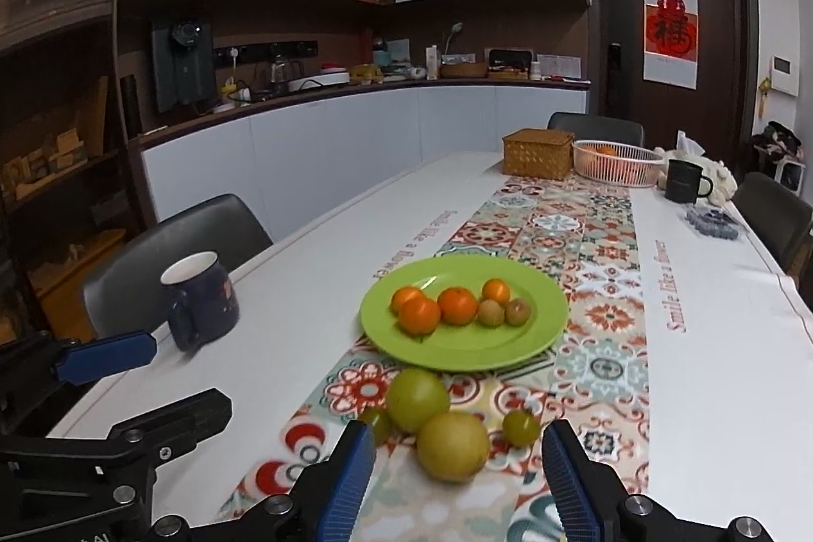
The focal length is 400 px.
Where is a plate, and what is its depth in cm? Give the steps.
Location: (468, 347)
Opposite edges: (360, 313), (568, 313)
Apparent span = 568 - 360 = 208 px
Physical span ≈ 21.5 cm
Depth = focal length · physical span / apparent span = 400 · 21.5 / 208 = 41.3 cm
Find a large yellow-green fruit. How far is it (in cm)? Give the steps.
Location: (453, 446)
Opposite edges: (416, 446), (489, 446)
Apparent span = 489 - 416 = 73 px
Physical span ≈ 4.8 cm
Depth = focal length · physical span / apparent span = 400 · 4.8 / 73 = 26.3 cm
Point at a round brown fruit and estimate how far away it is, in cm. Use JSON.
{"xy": [489, 313], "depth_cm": 39.6}
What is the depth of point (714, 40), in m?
1.48
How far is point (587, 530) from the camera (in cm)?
7.6
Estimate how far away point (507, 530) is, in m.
0.23
